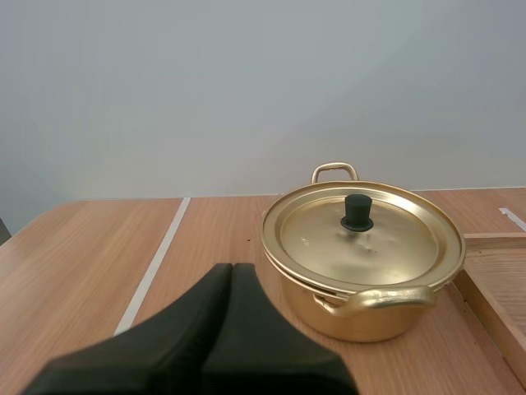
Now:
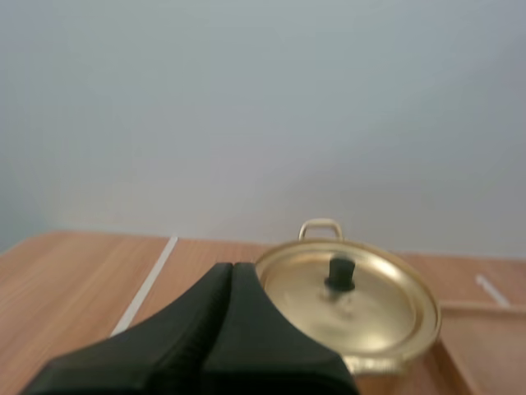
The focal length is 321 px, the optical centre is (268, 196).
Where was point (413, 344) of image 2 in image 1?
[438, 274]
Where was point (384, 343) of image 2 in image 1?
[407, 275]
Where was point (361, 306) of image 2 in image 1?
[381, 242]
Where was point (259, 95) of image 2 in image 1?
[256, 35]
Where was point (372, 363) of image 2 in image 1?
[395, 294]
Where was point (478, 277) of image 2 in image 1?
[502, 209]
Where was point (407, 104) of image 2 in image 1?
[418, 27]
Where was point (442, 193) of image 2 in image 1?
[461, 124]
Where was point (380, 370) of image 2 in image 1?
[404, 299]
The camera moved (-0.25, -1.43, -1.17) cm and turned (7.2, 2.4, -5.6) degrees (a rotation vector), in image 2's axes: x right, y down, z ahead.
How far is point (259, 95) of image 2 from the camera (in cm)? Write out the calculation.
Same point in image 1: (256, 35)
Lens distortion: small
Corrected for the turn = (256, 35) rotated by (-7.2, -2.4, 5.6) degrees = (257, 81)
Disparity in y = 81 − 95 = -14 px
Pixels from centre = 81 − 196 = -115 px
Depth = (focal length × move down − pixels from centre × move ahead) / disparity = (321 × (-1.43) − (-115) × (-1.17)) / (-14) = (-459.03 − 134.55) / (-14) = -593.58 / (-14) = 42.4 cm
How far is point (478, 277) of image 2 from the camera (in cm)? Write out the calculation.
Same point in image 1: (502, 209)
Lens distortion: small
Corrected for the turn = (502, 209) rotated by (-7.2, -2.4, 5.6) degrees = (482, 271)
Disparity in y = 271 − 277 = -6 px, too small to triangulate
Estimated depth ≈ 45.0 cm
